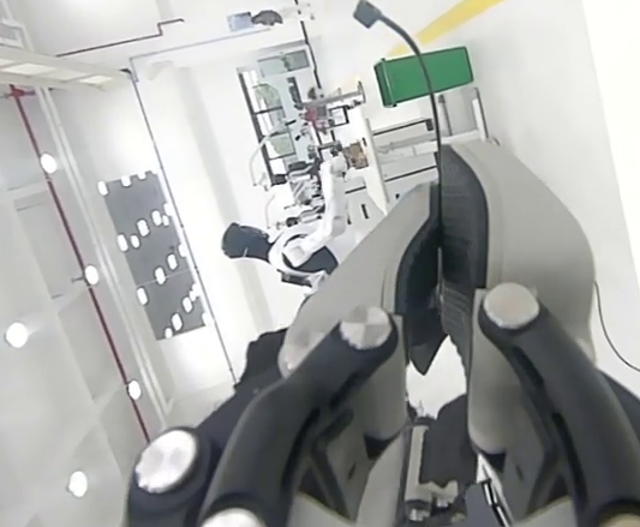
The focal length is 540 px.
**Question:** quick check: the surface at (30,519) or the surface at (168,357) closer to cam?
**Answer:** the surface at (30,519)

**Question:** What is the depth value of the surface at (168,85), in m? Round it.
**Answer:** 7.1 meters

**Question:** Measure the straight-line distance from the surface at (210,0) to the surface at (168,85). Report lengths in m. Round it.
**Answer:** 1.2 meters

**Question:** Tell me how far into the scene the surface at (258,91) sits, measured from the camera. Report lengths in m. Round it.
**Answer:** 6.8 meters

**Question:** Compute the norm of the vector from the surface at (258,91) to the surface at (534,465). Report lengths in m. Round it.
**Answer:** 7.1 meters

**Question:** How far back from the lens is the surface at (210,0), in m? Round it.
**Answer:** 6.6 meters

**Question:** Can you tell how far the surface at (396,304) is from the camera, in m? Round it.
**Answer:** 0.1 meters

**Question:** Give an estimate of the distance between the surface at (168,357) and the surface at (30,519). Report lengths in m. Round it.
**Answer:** 2.3 meters

